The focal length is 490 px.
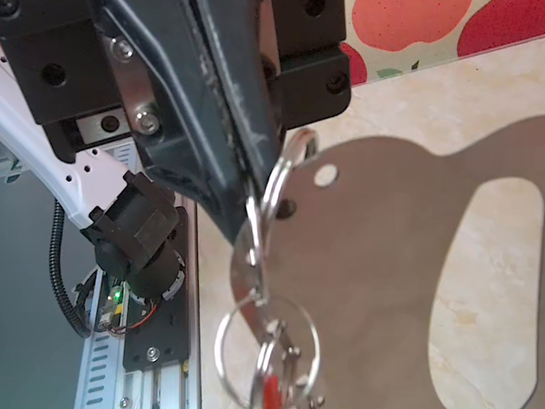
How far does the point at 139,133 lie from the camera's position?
0.462 ft

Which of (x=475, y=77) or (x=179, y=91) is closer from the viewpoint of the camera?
(x=179, y=91)

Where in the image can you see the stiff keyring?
[268, 348]

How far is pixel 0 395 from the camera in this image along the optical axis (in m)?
0.542

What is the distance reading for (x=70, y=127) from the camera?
0.155 meters

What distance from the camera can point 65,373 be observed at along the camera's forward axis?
1.780ft

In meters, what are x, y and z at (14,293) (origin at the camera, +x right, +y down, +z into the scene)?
(-0.328, 0.104, 0.625)

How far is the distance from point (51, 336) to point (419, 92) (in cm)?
56.8

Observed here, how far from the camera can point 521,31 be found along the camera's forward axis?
78.7 cm

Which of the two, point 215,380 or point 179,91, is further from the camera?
point 215,380

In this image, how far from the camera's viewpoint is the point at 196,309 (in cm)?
56.1

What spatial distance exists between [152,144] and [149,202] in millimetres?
362

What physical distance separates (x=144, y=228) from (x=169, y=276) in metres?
0.086

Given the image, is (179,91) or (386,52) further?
(386,52)

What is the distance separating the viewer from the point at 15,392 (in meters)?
0.540

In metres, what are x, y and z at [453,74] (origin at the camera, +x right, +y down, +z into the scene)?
(0.265, -0.180, 0.713)

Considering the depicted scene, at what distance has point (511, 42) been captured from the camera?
0.800 metres

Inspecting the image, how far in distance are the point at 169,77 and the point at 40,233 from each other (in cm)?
66.6
